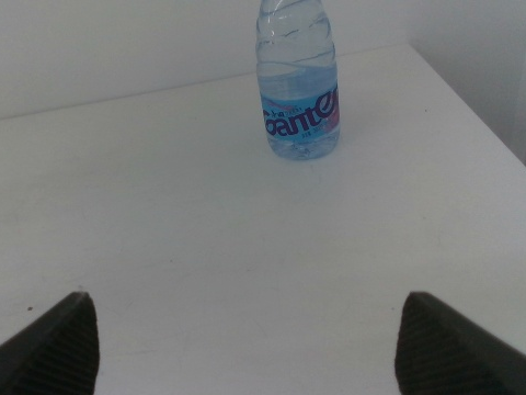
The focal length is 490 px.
You're looking through the wrist camera. How would you move to aim straight at the bottle?
A. right: 48mm, up: 44mm
B. left: 48mm, up: 44mm
C. right: 48mm, down: 44mm
D. left: 48mm, down: 44mm
A
How far forward, along the gripper's axis, is the bottle from the tips of the jaws?
A. 179mm
B. 467mm
C. 289mm
C
